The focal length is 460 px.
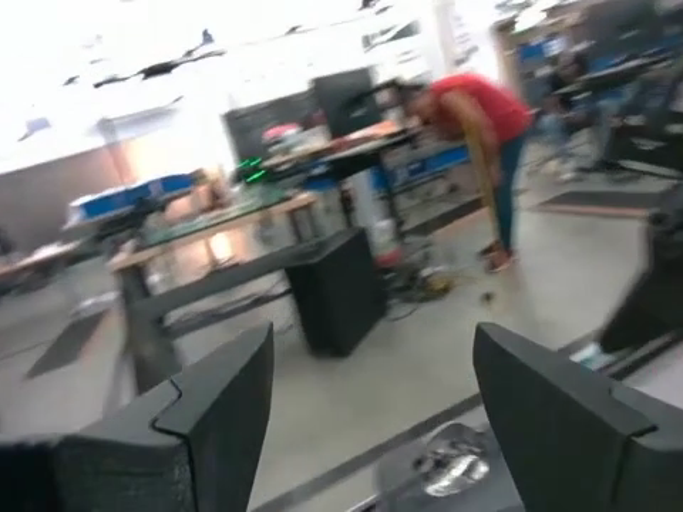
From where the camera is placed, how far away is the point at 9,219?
4.20 metres

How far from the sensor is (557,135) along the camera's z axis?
4.59 metres

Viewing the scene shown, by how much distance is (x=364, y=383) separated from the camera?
2.22 meters

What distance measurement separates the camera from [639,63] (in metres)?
3.68

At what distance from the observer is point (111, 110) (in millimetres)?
4155

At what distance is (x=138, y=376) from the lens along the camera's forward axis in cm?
268.2

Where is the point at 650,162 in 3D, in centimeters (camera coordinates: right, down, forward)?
(16.7, -5.0, 25.0)

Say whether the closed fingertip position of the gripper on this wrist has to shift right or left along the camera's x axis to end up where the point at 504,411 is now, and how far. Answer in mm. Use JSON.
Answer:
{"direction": "right", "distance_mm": 24}

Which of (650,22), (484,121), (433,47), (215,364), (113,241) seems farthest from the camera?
(433,47)

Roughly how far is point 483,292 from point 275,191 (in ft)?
4.89

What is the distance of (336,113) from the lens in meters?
3.13

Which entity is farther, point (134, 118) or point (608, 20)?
point (134, 118)

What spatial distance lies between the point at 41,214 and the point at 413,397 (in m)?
3.97

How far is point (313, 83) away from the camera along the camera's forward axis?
9.730 feet

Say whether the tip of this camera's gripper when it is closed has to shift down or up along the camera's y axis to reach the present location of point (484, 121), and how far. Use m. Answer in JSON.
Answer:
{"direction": "up", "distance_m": 0.778}

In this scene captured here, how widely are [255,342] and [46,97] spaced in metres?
4.94

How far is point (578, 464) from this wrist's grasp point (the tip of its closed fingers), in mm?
50

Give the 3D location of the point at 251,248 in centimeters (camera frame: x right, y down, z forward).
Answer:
(-64.8, -5.5, 329.5)

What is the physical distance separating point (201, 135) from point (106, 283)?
1.99 metres

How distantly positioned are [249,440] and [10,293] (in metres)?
6.02

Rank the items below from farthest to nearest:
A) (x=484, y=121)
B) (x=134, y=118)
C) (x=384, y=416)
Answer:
1. (x=134, y=118)
2. (x=484, y=121)
3. (x=384, y=416)

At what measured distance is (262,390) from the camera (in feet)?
0.30

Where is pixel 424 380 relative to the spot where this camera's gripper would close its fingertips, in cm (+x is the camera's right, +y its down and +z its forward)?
(37.1, 55.0, 199.9)

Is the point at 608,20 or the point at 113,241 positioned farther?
the point at 608,20

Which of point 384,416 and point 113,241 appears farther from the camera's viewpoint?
point 113,241

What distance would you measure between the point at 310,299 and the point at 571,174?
138.90 inches

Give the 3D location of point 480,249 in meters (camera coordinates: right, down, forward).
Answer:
(1.047, -0.048, 3.504)
